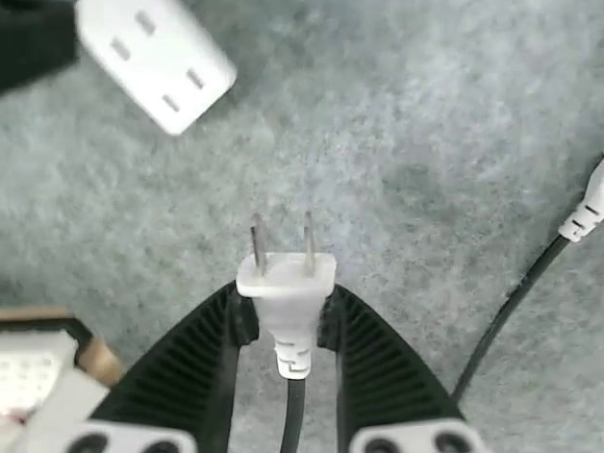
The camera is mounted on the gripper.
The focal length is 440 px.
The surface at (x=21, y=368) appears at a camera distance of 21.5 centimetres.
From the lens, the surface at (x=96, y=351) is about 23.0 centimetres away.
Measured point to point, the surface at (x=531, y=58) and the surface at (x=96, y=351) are 24.3 centimetres apart.
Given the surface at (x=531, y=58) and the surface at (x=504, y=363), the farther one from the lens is the surface at (x=504, y=363).
